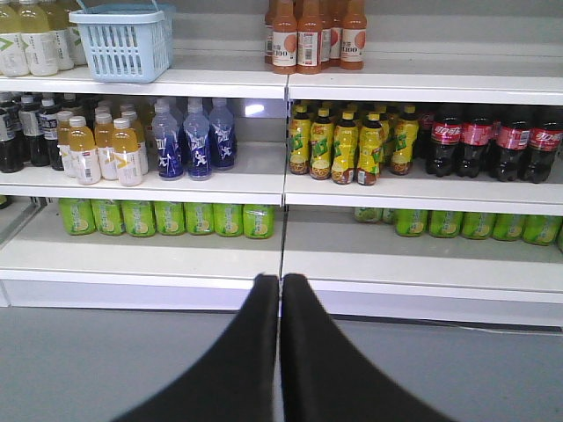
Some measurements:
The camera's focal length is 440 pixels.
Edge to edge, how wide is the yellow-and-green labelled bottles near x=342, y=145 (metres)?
0.062 metres

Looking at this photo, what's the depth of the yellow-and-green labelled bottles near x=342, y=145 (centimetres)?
118.8 centimetres

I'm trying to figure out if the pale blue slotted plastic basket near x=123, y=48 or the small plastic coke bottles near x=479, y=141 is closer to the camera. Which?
the pale blue slotted plastic basket

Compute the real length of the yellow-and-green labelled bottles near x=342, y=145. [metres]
0.207 metres

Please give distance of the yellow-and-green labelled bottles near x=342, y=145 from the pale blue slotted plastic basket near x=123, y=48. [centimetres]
59.2 centimetres

